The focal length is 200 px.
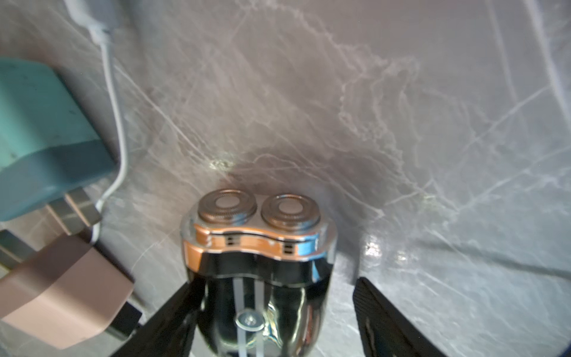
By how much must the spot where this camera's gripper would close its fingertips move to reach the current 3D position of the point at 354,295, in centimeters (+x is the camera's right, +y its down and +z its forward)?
(3.8, 0.7, 0.7)

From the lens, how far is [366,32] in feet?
0.217

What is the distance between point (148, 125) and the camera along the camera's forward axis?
0.280 feet

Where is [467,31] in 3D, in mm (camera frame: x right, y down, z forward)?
(60, -43, 63)

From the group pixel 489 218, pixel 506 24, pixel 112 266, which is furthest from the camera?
pixel 112 266

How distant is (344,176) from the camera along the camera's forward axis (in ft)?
0.272

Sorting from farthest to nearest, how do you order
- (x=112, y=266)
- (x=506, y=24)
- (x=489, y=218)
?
(x=112, y=266) > (x=489, y=218) > (x=506, y=24)

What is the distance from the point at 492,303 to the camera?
0.095m

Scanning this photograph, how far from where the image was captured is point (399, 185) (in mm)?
81

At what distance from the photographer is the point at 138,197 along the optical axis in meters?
0.098

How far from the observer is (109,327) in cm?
10.7

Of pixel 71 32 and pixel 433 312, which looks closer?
pixel 71 32

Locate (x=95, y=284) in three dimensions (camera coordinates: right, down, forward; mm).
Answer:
(-93, 52, 101)

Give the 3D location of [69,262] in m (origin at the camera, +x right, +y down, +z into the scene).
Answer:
(-0.101, 0.039, 0.096)

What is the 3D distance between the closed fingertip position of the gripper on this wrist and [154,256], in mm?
71

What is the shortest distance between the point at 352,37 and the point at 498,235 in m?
0.096

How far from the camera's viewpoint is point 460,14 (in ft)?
0.204

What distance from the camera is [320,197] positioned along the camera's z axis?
0.087 meters

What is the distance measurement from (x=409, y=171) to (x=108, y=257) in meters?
0.160

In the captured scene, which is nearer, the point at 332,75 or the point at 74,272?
the point at 332,75

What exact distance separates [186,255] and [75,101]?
80 millimetres

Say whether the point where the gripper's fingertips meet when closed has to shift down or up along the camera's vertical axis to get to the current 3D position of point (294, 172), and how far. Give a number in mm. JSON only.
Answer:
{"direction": "up", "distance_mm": 52}

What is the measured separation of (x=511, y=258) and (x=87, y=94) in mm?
192

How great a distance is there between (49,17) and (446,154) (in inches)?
6.25

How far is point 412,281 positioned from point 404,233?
0.087ft

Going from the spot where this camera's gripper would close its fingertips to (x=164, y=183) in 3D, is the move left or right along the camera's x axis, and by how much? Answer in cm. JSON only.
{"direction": "left", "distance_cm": 5.4}

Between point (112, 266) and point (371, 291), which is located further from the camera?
point (112, 266)
